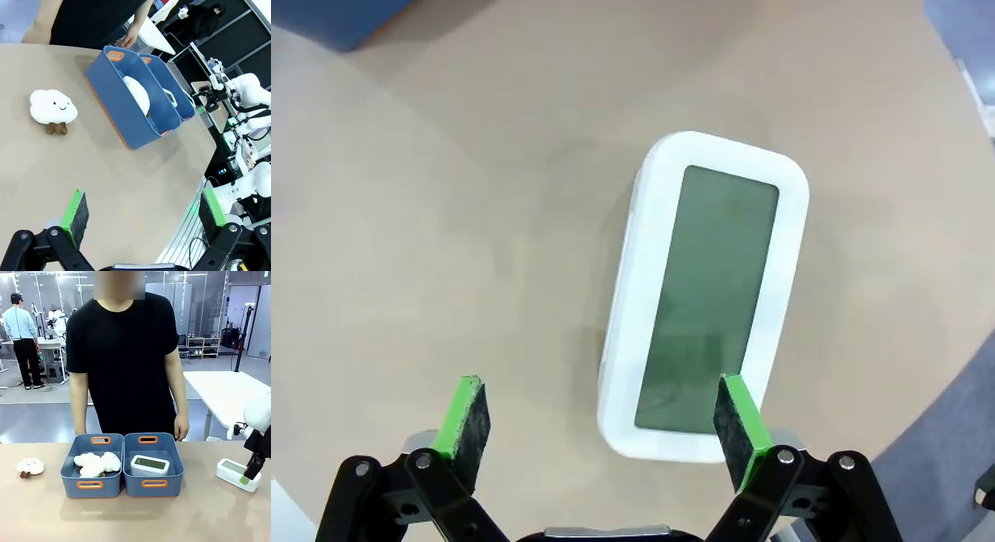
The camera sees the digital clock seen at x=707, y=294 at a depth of 161 mm.
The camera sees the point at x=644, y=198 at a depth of 152 mm.
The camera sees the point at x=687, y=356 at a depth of 163 mm.
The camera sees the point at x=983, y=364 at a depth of 1231 mm.
